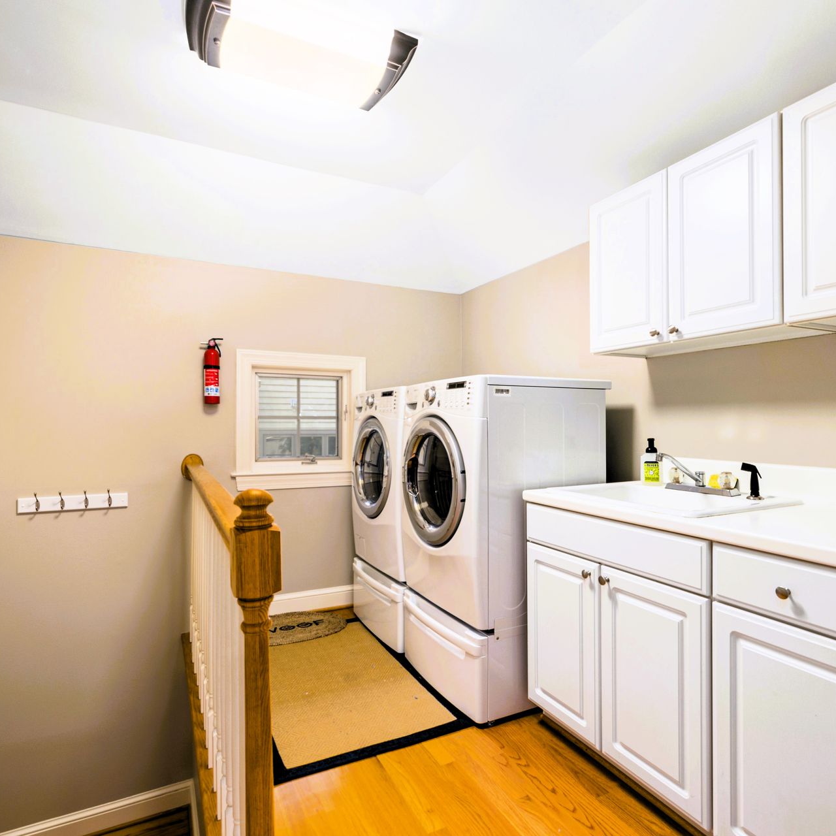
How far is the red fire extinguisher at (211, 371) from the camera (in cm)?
296.1
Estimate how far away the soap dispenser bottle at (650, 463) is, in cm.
229.2
